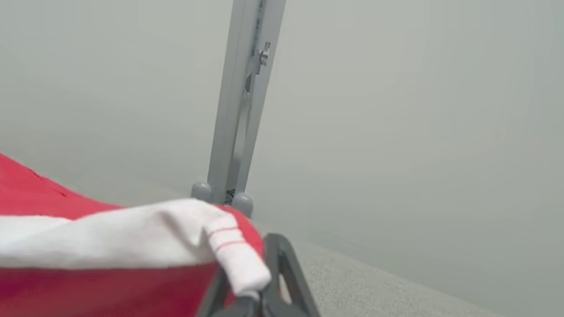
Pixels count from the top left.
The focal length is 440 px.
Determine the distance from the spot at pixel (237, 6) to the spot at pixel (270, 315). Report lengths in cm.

About 63.6 cm apart.

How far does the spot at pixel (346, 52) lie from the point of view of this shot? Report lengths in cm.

The spot at pixel (346, 52) sits about 63.3 cm away.

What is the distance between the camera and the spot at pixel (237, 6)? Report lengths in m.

It's roughly 0.658 m from the lens.

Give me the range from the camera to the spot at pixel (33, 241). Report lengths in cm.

Close to 10.4 cm.

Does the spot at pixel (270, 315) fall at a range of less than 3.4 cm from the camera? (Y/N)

N.

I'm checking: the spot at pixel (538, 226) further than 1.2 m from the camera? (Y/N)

N.

